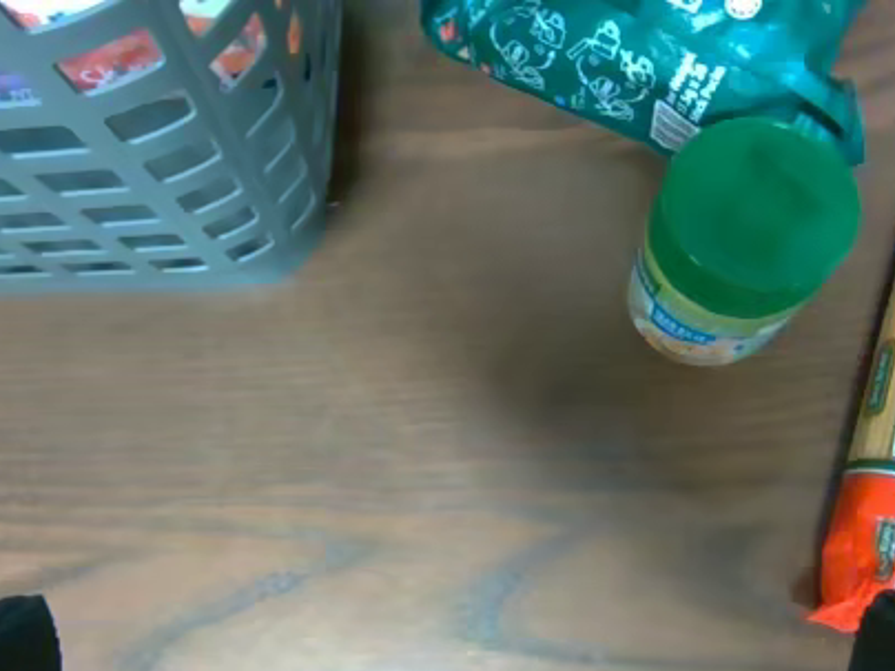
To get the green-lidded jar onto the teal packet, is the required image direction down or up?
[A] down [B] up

B

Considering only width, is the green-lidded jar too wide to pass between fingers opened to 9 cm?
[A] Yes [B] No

B

